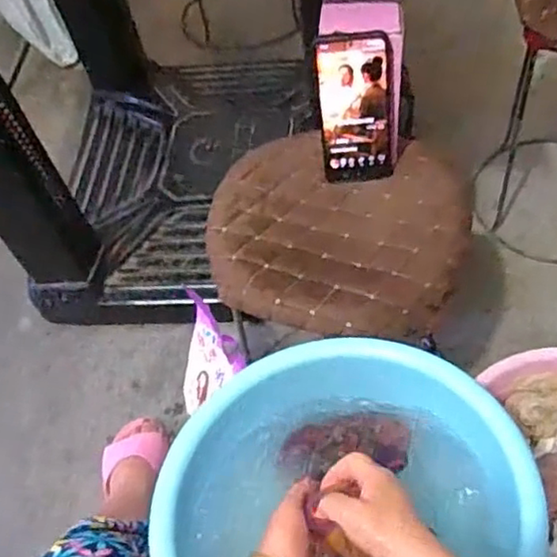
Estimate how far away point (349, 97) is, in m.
0.671
